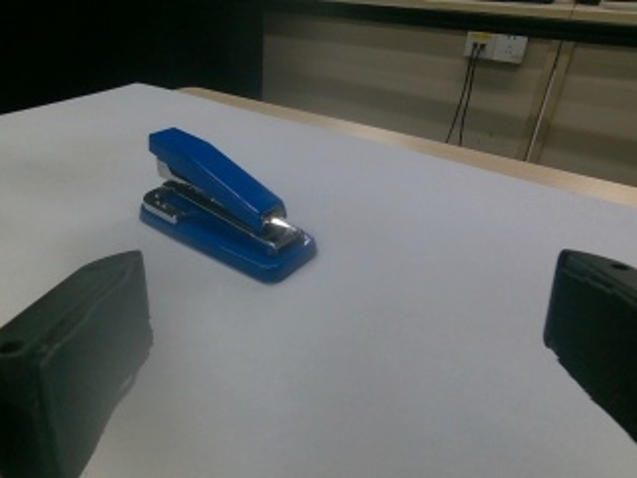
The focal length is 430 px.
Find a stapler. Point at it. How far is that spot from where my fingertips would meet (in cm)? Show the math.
Where the fingertips would meet: pixel (342, 263), depth: about 11.2 cm
Stapler: pixel (213, 208), depth: about 28.5 cm
Forward = object depth - fingertip depth = 28.5 - 11.2 = 17.3 cm
Right of the fingertips: about -7.1 cm
Down from the fingertips: about -2.6 cm
Straight-line distance = sqrt(forward^2 + right^2 + down^2) = sqrt(17.3^2 + (-7.1)^2 + (-2.6)^2) = 18.9 cm
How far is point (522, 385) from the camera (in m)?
0.197
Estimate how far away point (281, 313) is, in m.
0.235
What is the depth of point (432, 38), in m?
1.353
